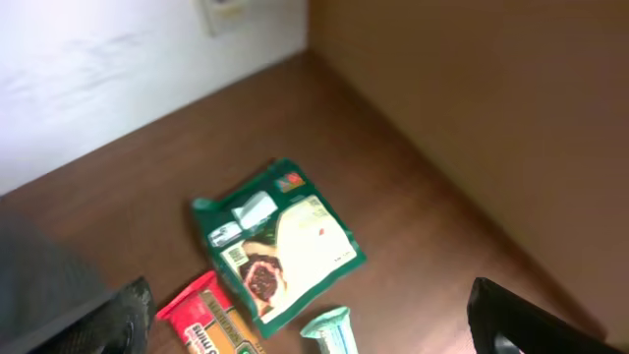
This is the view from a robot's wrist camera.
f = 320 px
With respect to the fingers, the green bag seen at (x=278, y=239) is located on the left.
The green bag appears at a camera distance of 0.49 m.
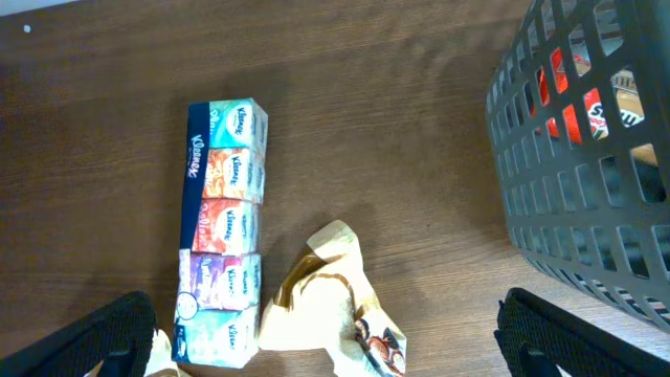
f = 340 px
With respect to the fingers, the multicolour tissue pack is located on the left.
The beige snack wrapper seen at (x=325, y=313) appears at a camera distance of 0.34 m.
